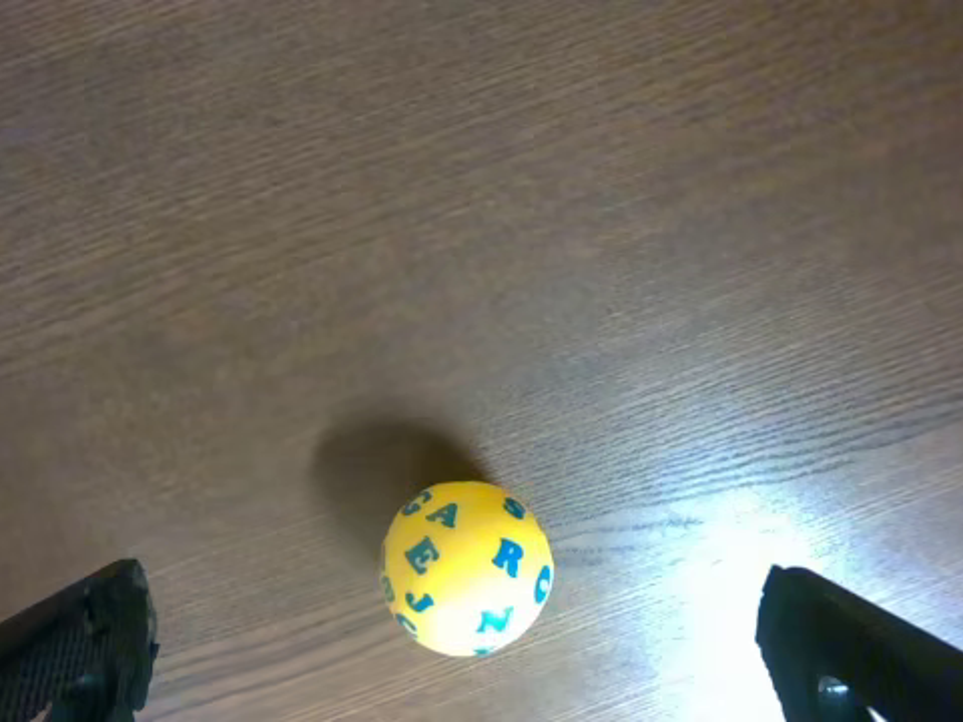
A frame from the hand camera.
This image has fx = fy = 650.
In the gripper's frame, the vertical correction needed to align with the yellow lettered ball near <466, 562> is 3.5 in down.
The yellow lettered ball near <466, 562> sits 5.4 in from the gripper's fingertips.
